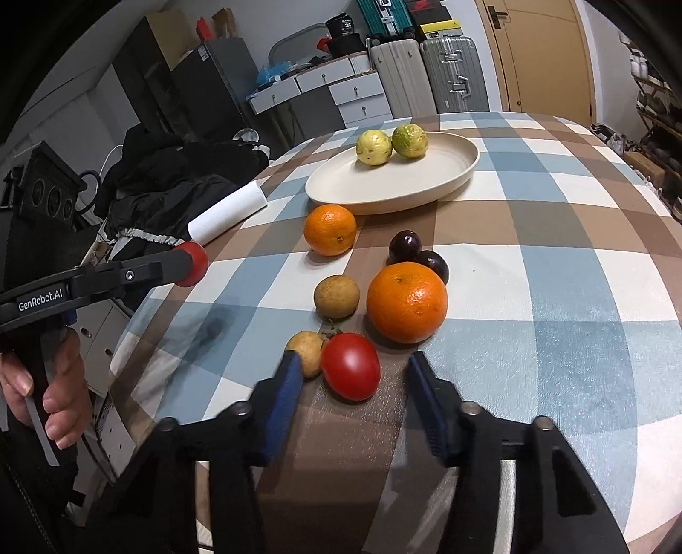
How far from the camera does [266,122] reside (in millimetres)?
1739

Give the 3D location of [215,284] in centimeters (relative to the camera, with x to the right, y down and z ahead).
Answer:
(-15.1, -1.1, 25.8)

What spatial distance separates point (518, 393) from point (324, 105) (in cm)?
238.7

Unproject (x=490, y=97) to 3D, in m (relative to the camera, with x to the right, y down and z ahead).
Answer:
(1.100, -1.585, 1.429)

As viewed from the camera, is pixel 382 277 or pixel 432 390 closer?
pixel 432 390

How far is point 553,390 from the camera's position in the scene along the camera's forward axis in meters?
0.093

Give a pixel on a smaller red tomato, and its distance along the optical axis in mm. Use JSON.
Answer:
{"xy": [351, 371], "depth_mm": 116}

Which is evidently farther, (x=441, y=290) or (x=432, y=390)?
(x=441, y=290)

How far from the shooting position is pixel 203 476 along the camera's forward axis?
0.116 metres

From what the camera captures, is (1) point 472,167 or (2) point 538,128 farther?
(2) point 538,128

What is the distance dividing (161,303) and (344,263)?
269mm

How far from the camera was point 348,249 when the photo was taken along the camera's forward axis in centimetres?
21.1

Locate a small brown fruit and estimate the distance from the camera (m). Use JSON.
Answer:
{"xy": [305, 354], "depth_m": 0.133}

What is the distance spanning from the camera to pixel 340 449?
11.3 cm

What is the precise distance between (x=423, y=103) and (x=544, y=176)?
1.562 m

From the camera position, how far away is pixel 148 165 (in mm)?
530

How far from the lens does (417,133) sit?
26.2 cm

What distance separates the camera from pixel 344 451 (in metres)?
0.112

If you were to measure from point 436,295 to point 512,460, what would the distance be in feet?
0.287
